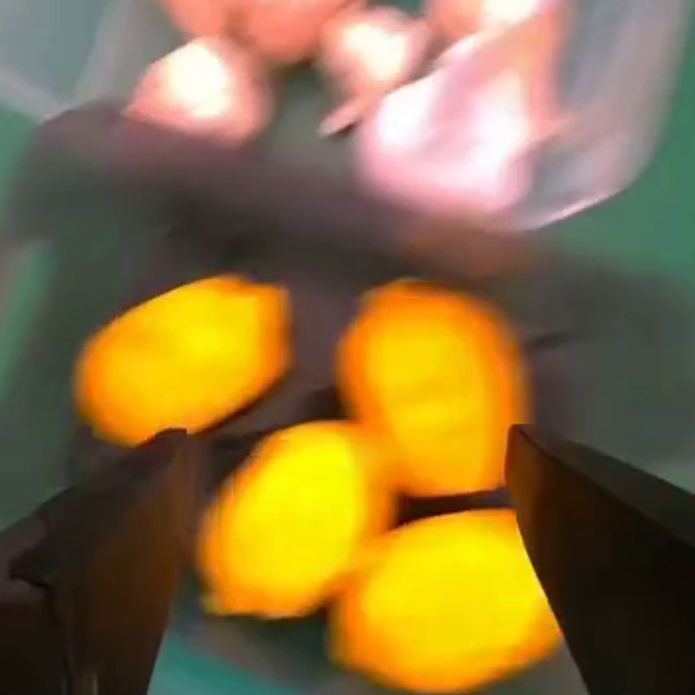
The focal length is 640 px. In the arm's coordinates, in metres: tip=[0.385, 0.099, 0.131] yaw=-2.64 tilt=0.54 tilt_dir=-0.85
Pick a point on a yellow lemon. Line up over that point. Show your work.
Yellow lemon: at (305, 503)
Spot straight below the gripper: (351, 463)
Offset right in the image ≈ -0.015 m
Offset up in the image ≈ -0.012 m
Image right, in the arm's axes = (cos(yaw), sin(yaw)) = (cos(-2.64), sin(-2.64)) = (-0.877, -0.481)
Image up, in the arm's axes = (-sin(yaw), cos(yaw)) = (0.481, -0.877)
Move = offset right × image right + offset up × image up = -0.015 × (-0.877, -0.481) + (-0.012) × (0.481, -0.877) = (0.007, 0.018) m
New position = tip + move = (0.385, 0.099) + (0.007, 0.018) = (0.392, 0.117) m
Length of the move = √(0.007² + 0.018²) = 0.019 m
Lined up to begin with (within 0.02 m)? 0.019 < 0.02, so yes
